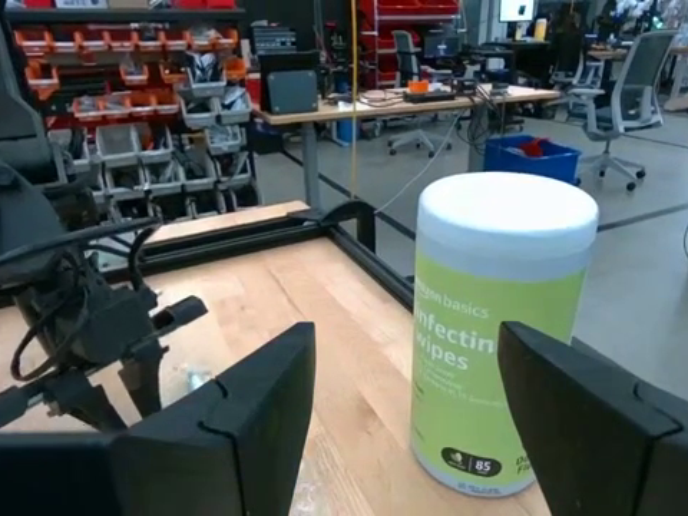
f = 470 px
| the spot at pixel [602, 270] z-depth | 228 centimeters |
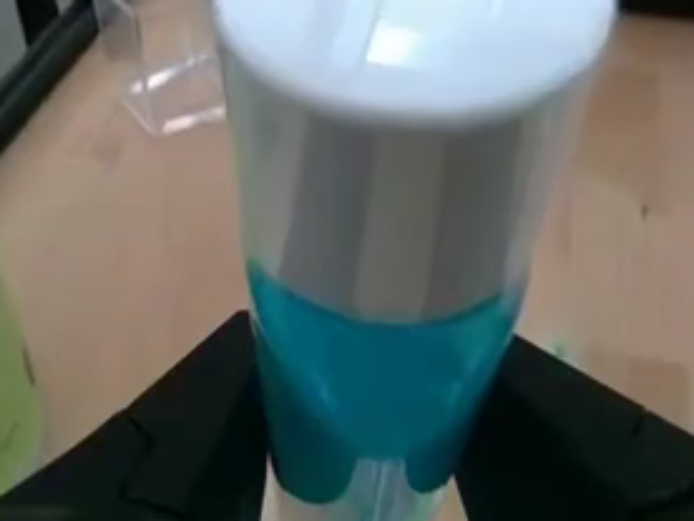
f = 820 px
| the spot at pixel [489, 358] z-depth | 8 centimeters |
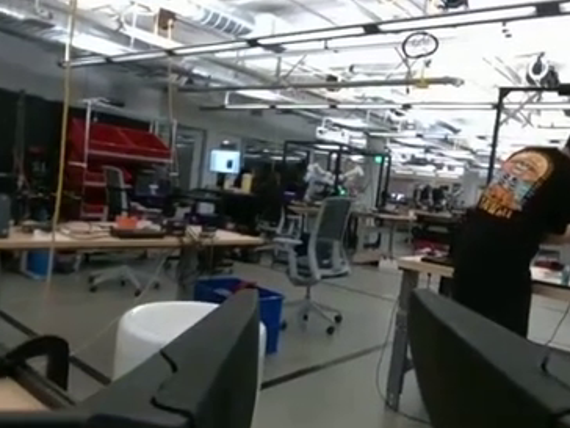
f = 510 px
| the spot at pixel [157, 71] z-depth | 573 centimeters |
